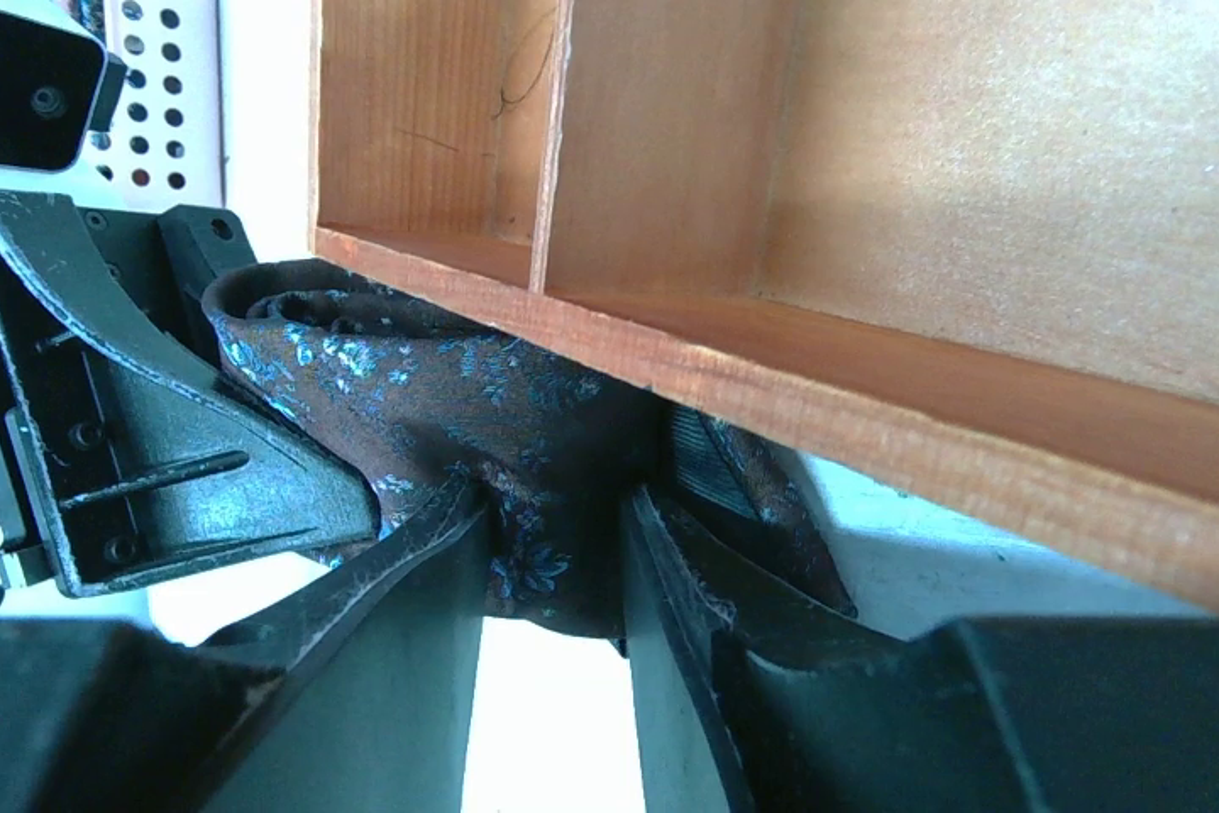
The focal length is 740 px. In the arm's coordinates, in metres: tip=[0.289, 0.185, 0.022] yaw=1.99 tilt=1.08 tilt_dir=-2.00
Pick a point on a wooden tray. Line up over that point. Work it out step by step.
Wooden tray: pixel (896, 221)
Where the gripper would land: (616, 482)
Gap right in the image ≈ 0.061 m
Gap up in the image ≈ 0.051 m
Image right, in the arm's axes = (cos(yaw), sin(yaw)) = (cos(1.99), sin(1.99)) = (-0.407, 0.913)
Image up, in the arm's axes = (-sin(yaw), cos(yaw)) = (-0.913, -0.407)
Move = gap right × image right + gap up × image up = 0.061 × (-0.407, 0.913) + 0.051 × (-0.913, -0.407) = (-0.071, 0.035) m
New position = tip + move = (0.289, 0.185) + (-0.071, 0.035) = (0.218, 0.220) m
Length of the move = √((-0.071)² + 0.035²) = 0.079 m
Lined up before moving (within 0.02 m)? 0.079 ≥ 0.02, so no
